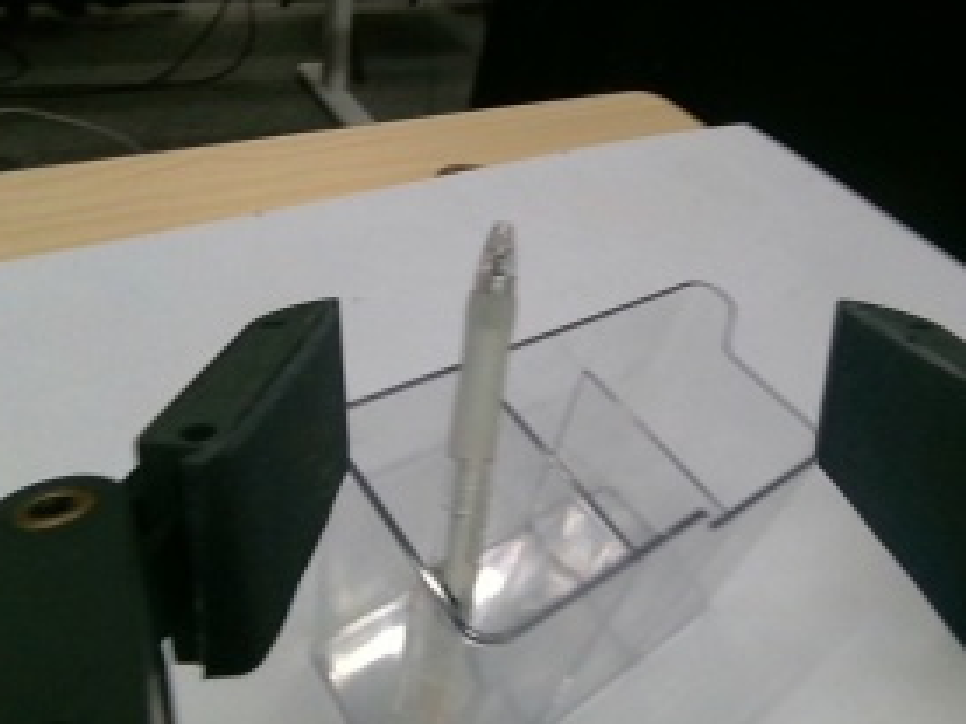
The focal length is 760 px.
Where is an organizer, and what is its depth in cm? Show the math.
Position in the image: (656, 449)
Endpoints: (317, 653), (753, 374)
Apparent span = sqrt((753 - 317)^2 + (653 - 374)^2) = 518 px
Physical span ≈ 15.2 cm
Depth = focal length * physical span / apparent span = 760 * 15.2 / 518 = 22.3 cm
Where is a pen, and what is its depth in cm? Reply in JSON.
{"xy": [491, 299], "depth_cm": 16.8}
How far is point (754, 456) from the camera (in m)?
0.229
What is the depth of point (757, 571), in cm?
28.3
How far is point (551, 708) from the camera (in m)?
0.207
